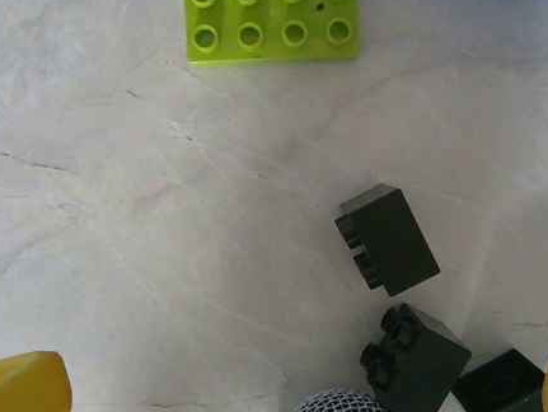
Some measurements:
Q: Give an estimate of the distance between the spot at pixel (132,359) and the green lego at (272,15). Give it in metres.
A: 0.143
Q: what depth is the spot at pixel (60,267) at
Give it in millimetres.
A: 200
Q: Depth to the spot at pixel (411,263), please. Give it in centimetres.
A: 16.5
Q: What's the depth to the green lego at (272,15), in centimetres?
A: 18.0
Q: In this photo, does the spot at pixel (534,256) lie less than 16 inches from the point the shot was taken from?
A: Yep.
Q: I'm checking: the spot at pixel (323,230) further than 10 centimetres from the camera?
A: Yep.
